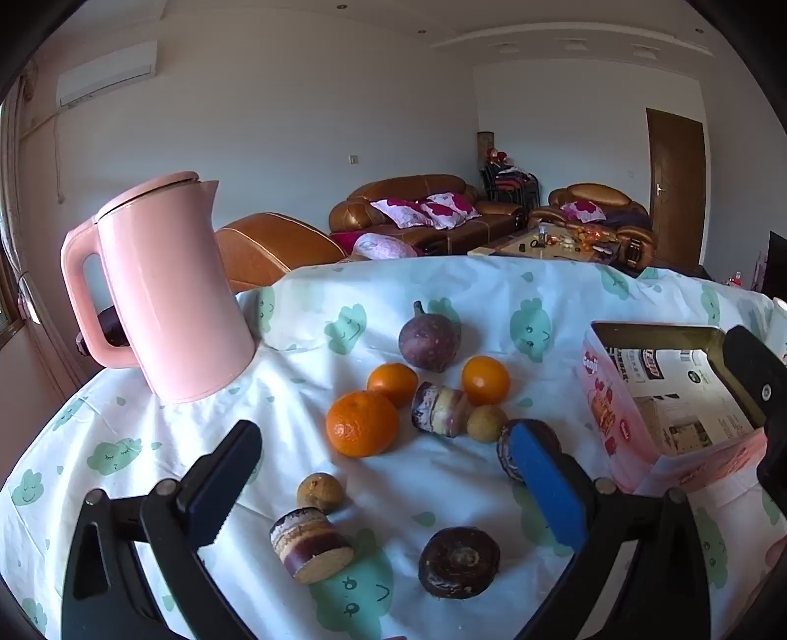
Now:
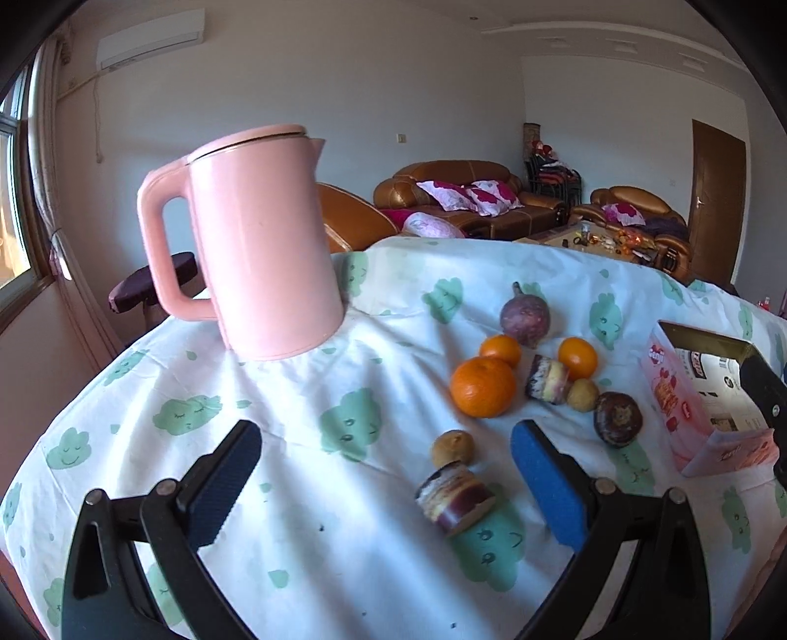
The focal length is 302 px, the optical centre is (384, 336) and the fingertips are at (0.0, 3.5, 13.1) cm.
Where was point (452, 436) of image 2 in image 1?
[311, 480]
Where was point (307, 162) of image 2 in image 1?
[199, 208]
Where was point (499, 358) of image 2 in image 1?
[382, 390]
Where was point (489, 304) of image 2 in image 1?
[392, 329]
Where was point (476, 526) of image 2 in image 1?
[341, 573]
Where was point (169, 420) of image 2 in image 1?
[101, 461]
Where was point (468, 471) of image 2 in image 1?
[319, 519]
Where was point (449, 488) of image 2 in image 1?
[290, 536]
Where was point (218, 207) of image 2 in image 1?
[121, 263]
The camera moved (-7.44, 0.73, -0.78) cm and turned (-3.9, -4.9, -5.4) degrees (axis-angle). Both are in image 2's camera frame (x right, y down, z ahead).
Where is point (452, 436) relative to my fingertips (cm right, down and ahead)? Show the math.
In image 1: (311, 480)
Lens distortion: too large to triangulate
Estimated depth ≈ 16.9 cm
Right of the camera ≈ 4.0 cm
Down from the camera ≈ 5.9 cm
From the fingertips = (right, down, depth) - fingertips = (4.0, 5.9, 16.9) - (0.0, 3.5, 13.1) = (4.0, 2.4, 3.8) cm
Between the fingers? no
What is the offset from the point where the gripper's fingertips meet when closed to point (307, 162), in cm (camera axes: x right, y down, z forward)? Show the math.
In image 1: (199, 208)
Lens distortion: too large to triangulate
Estimated depth ≈ 23.4 cm
Right of the camera ≈ -7.0 cm
Down from the camera ≈ -15.8 cm
From the fingertips = (right, down, depth) - fingertips = (-7.0, -15.8, 23.4) - (0.0, 3.5, 13.1) = (-7.0, -19.3, 10.3) cm
Between the fingers? no
